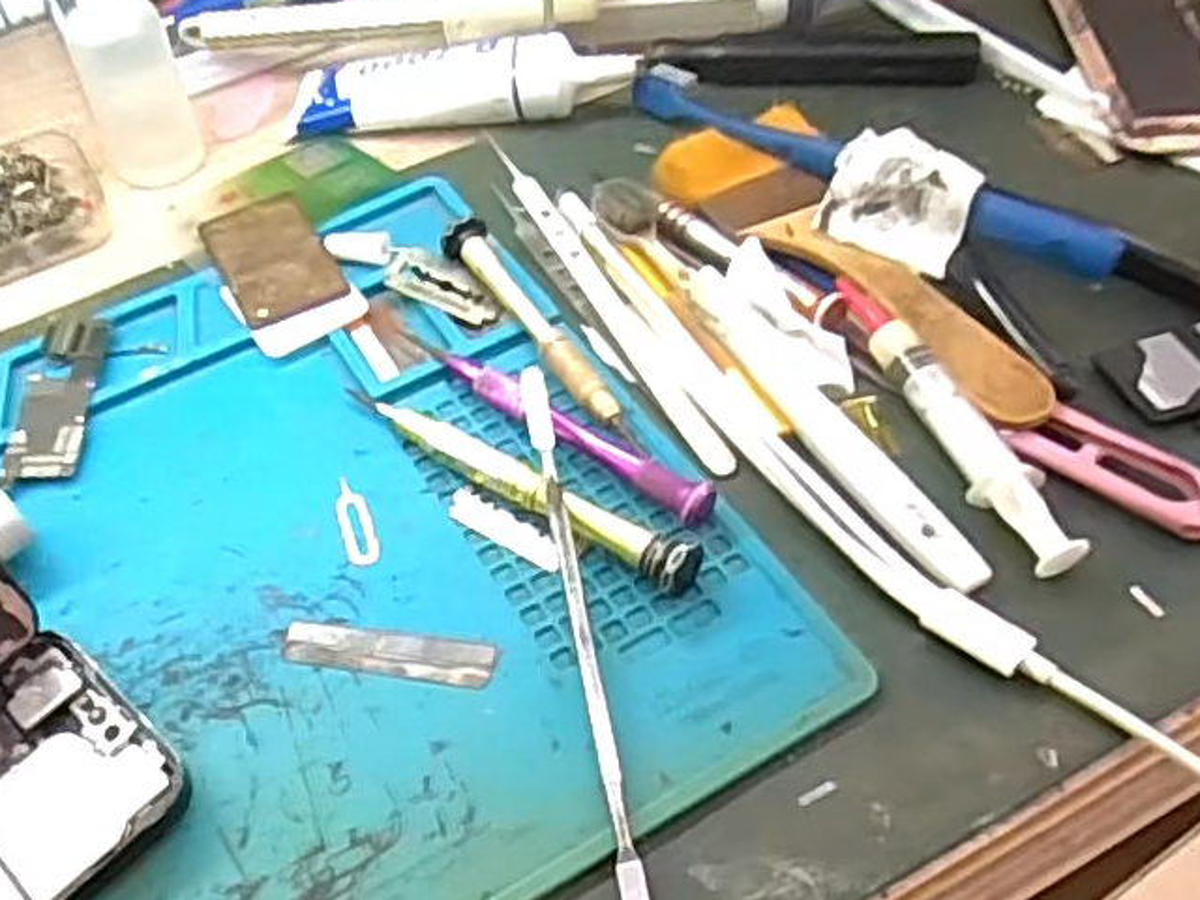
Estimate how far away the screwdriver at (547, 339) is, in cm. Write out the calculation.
Opposite edges: (460, 220), (623, 436)
True span across the view ≈ 8.6 cm
Span in pixels = √((623 − 460)² + (436 − 220)²) = 271 px
Focal length ≈ 1110 px
Depth = focal length × true span / span in pixels = 1110 × 8.6 / 271 = 35.2 cm
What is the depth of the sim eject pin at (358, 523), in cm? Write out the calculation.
Opposite edges: (345, 479), (368, 567)
True span across the view ≈ 2.7 cm
Span in pixels = √((368 − 345)² + (567 − 479)²) = 91 px
Depth = focal length × true span / span in pixels = 1110 × 2.7 / 91 = 32.9 cm
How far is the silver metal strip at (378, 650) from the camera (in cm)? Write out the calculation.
Opposite edges: (282, 641), (496, 668)
True span across the view ≈ 5.8 cm
Span in pixels = √((496 − 282)² + (668 − 641)²) = 216 px
Depth = focal length × true span / span in pixels = 1110 × 5.8 / 216 = 29.8 cm
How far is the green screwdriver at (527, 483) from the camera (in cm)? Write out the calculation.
Opposite edges: (359, 400), (700, 568)
True span across the view ≈ 11.0 cm
Span in pixels = √((700 − 359)² + (568 − 400)²) = 380 px
Depth = focal length × true span / span in pixels = 1110 × 11.0 / 380 = 32.1 cm
